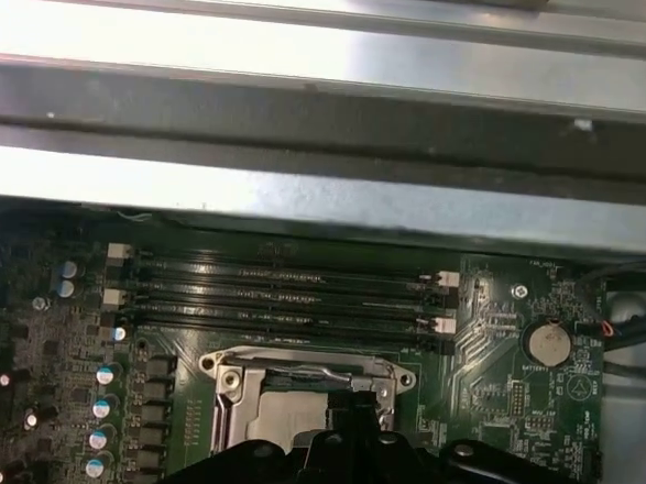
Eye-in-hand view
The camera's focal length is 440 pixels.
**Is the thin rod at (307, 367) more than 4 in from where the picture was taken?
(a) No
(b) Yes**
b

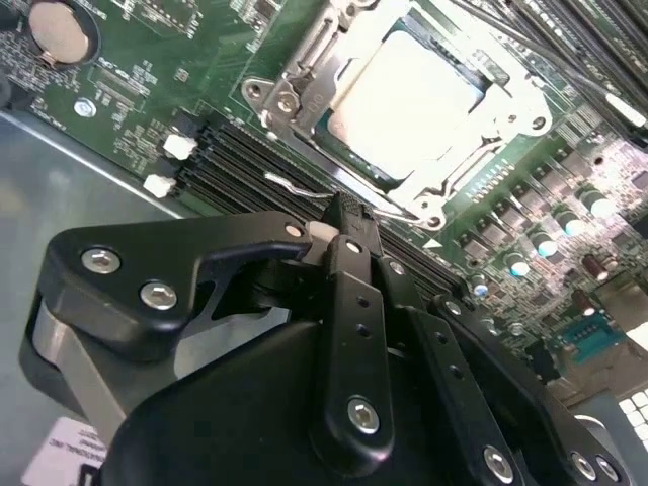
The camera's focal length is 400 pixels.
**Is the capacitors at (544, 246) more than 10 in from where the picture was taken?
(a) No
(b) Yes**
a

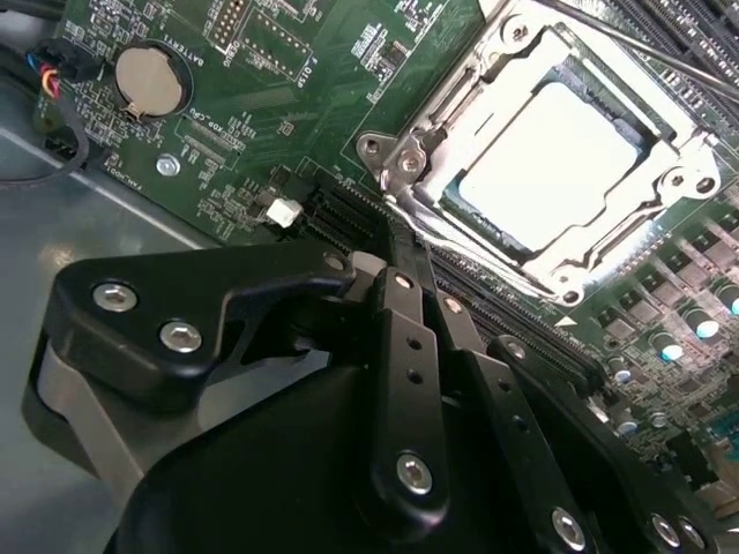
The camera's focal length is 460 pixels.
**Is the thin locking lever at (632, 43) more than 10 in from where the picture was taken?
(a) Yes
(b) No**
b

